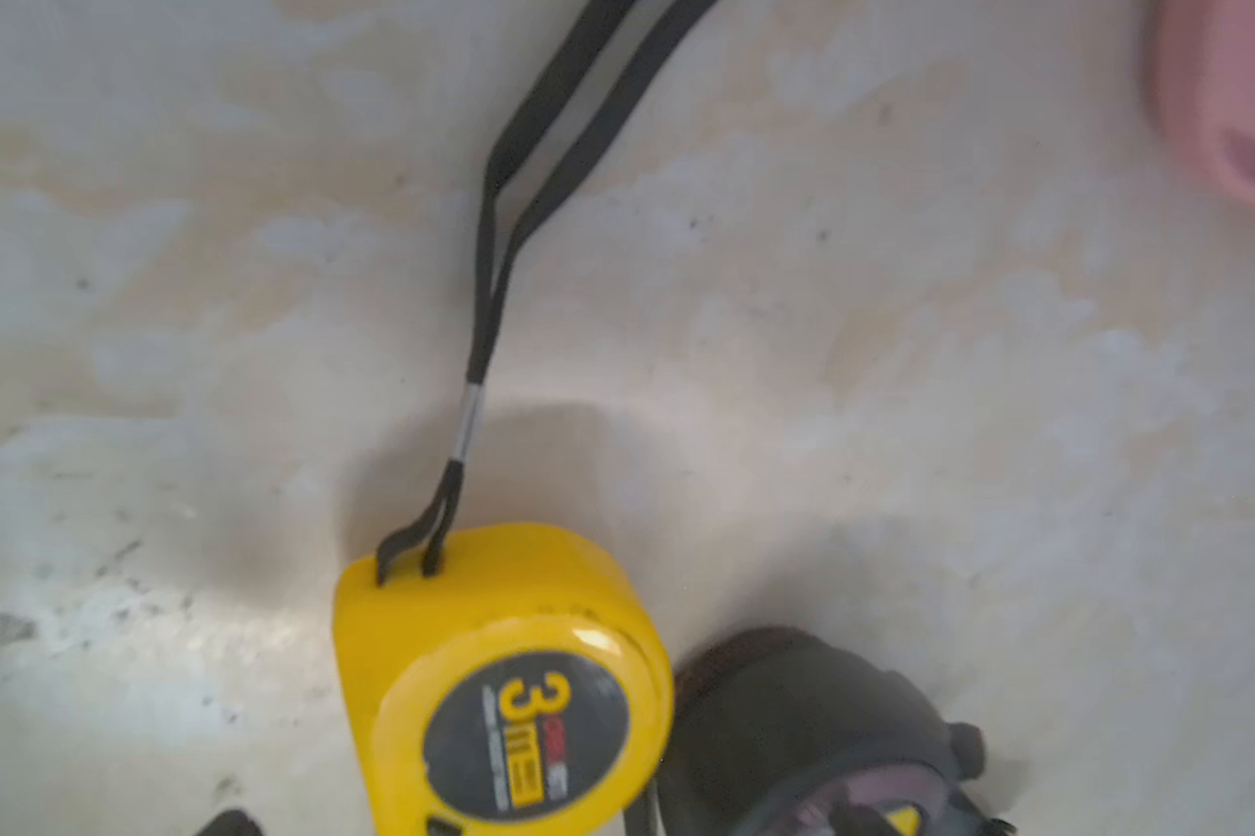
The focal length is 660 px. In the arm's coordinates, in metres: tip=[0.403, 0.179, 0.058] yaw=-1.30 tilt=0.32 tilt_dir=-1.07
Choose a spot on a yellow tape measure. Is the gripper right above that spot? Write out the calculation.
Yellow tape measure: at (500, 705)
Spot straight below the gripper: (528, 746)
Error right in the image ~ -0.005 m
Error up in the image ~ 0.009 m
Image right, in the arm's axes = (cos(yaw), sin(yaw)) = (cos(-1.30), sin(-1.30)) = (0.267, -0.964)
Image up, in the arm's axes = (-sin(yaw), cos(yaw)) = (0.964, 0.267)
Move = error right * image right + error up * image up = -0.005 * (0.267, -0.964) + 0.009 * (0.964, 0.267) = (0.007, 0.007) m
Target = tip + move = (0.403, 0.179) + (0.007, 0.007) = (0.410, 0.186) m
Distance to move = sqrt(0.007**2 + 0.007**2) = 0.010 m
Lined up (within 0.02 m)? 0.010 < 0.02, so yes
